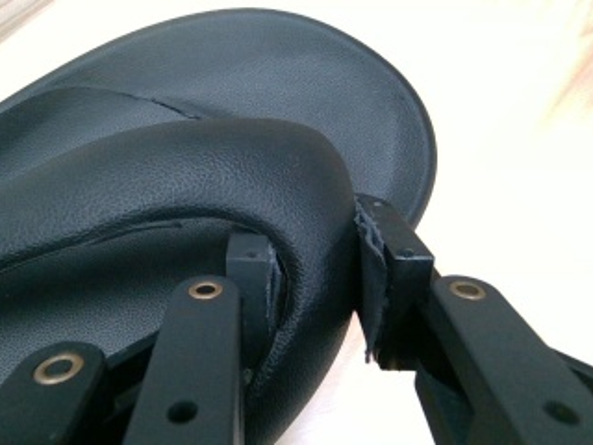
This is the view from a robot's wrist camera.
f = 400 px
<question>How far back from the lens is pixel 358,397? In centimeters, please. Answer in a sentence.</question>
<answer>In camera coordinates, pixel 358,397 has a depth of 17 cm.</answer>
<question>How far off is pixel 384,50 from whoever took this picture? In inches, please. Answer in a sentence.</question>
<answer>In this image, the depth of pixel 384,50 is roughly 8 in.</answer>
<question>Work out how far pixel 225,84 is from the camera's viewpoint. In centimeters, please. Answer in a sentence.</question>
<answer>Pixel 225,84 sits 13 cm from the camera.</answer>
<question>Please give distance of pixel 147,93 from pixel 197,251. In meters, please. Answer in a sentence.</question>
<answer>Between pixel 147,93 and pixel 197,251, the distance is 0.06 m.</answer>
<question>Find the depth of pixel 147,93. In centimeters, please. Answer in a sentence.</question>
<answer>Pixel 147,93 appears at a camera distance of 12 cm.</answer>
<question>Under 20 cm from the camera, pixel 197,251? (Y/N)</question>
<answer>Y</answer>
